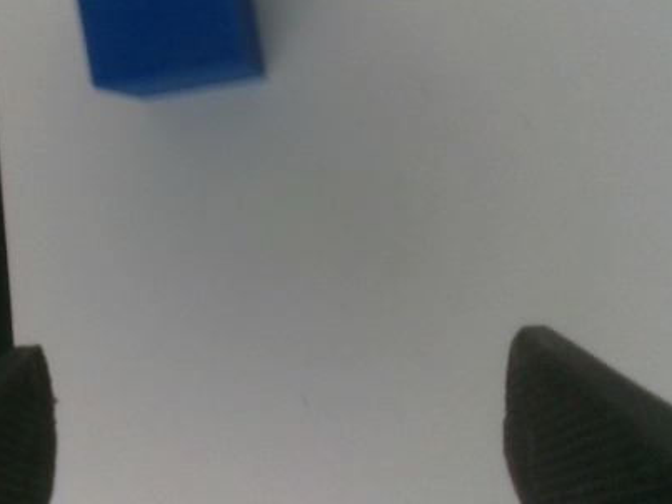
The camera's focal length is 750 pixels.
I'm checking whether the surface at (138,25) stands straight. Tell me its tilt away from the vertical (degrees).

90

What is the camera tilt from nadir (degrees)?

8

